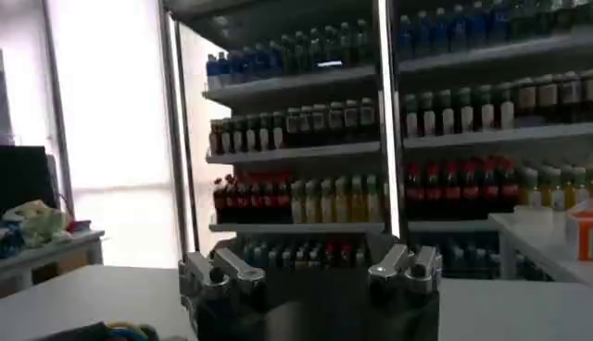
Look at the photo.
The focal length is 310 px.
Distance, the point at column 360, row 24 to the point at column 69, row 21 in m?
~2.69m

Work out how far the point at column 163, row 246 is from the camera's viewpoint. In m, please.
~2.55m

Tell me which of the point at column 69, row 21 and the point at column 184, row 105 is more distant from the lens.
the point at column 69, row 21

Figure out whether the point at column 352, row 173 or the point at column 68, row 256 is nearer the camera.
the point at column 68, row 256

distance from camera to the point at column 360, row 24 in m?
~1.43m

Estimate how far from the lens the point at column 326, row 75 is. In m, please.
~1.44m

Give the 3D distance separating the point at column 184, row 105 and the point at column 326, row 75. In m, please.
~0.71m

